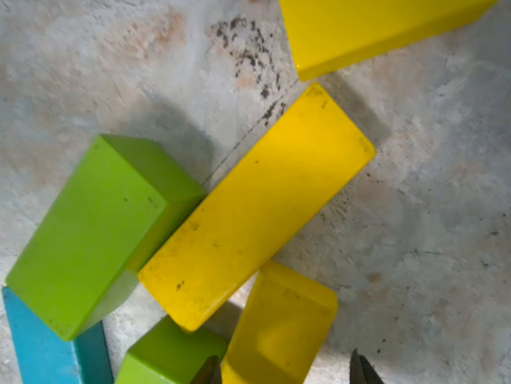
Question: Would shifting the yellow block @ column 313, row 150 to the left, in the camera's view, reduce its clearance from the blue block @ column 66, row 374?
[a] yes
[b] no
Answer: [a] yes

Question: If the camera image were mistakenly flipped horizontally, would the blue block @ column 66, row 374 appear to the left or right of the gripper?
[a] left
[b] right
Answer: [b] right

